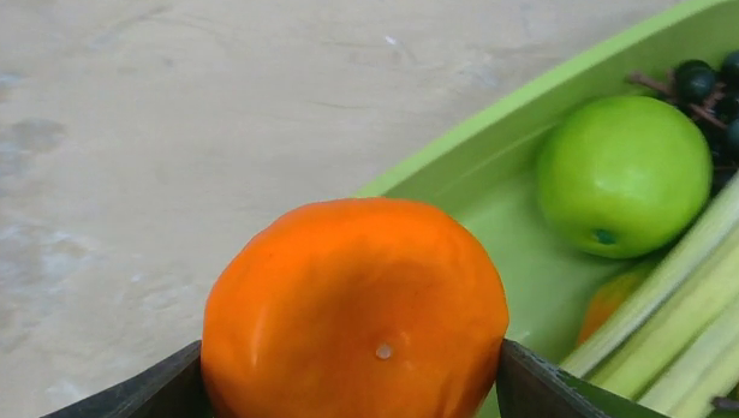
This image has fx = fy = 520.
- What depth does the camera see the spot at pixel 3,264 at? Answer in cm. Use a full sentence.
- Along the camera's viewing axis, the spot at pixel 3,264 is 30.8 cm out.
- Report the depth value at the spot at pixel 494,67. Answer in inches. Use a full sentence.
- The estimated depth of the spot at pixel 494,67 from the camera is 13.1 in.
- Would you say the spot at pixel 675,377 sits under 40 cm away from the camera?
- yes
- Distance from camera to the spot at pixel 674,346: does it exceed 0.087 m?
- yes
